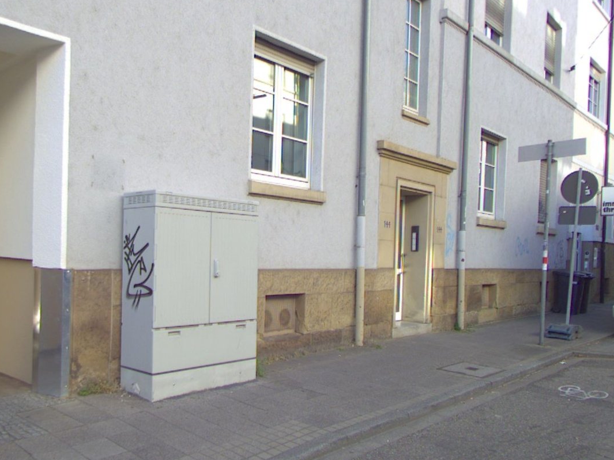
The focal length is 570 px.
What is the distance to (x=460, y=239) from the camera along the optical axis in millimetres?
11498

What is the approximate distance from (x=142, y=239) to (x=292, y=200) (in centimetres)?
270

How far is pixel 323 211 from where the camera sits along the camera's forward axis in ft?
26.1

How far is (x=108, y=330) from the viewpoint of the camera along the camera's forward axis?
5.09 meters

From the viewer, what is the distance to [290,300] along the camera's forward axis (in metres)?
7.59

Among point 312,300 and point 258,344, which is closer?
point 258,344

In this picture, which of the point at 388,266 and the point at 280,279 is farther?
the point at 388,266

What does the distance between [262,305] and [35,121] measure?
129 inches

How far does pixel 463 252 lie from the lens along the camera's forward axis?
37.5ft

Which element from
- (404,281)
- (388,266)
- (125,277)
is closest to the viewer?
(125,277)

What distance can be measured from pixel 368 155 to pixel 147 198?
4380 mm

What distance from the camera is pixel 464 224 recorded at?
451 inches

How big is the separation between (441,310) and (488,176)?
406 cm

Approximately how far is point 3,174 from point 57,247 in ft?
4.50

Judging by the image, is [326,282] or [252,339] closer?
[252,339]

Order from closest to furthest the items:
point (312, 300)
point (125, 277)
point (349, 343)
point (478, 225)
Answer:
point (125, 277)
point (312, 300)
point (349, 343)
point (478, 225)

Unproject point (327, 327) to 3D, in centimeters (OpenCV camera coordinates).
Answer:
(27, 130, 800)

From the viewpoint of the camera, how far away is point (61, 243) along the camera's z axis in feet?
15.8

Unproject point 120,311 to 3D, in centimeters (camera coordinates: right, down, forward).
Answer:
(-176, 75, 522)

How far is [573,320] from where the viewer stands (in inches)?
536

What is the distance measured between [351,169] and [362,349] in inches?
96.8

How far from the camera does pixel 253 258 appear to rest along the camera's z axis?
6.75m

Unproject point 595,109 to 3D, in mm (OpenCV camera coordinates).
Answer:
(8806, -3567, 20021)
